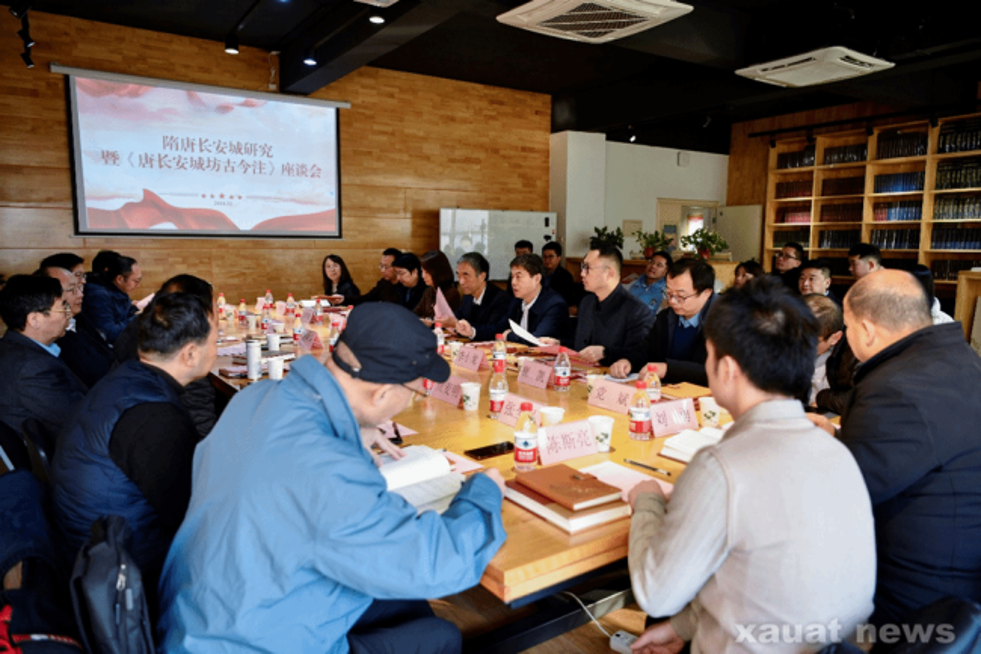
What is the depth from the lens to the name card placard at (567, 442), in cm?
191.3
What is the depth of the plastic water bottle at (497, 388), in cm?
243.0
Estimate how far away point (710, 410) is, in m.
2.248
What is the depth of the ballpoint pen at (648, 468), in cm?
183.0
